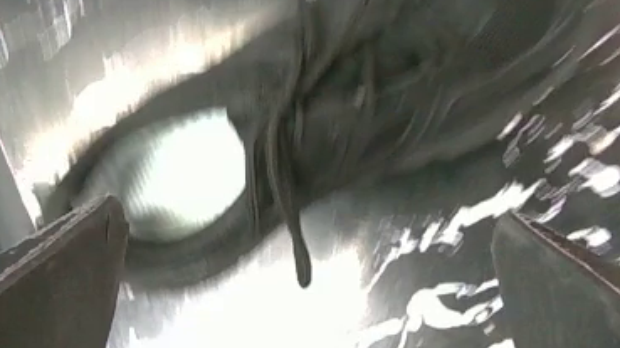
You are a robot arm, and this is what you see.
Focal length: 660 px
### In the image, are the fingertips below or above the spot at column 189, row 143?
Below

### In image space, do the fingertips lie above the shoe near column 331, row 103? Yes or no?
No

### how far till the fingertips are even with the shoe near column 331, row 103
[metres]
0.087

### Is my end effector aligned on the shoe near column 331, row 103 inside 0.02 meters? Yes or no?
No

